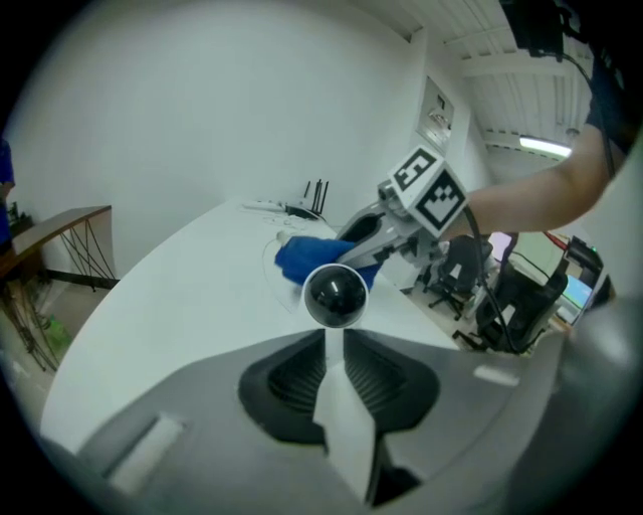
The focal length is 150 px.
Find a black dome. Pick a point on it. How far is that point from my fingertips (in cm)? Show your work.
Where the fingertips would meet: at (337, 324), depth ≈ 11.0 cm
Black dome: at (336, 295), depth ≈ 13.0 cm
Ahead = object depth - fingertip depth = 13.0 - 11.0 = 2.0 cm
Right of the fingertips ≈ 0.0 cm
Down from the fingertips ≈ -1.8 cm
Total distance = √(ahead² + right² + down²) = √(2.0² + 0.0² + (-1.8)²) = 2.7 cm
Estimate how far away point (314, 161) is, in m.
0.88
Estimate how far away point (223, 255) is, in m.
0.30
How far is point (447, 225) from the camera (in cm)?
14.3
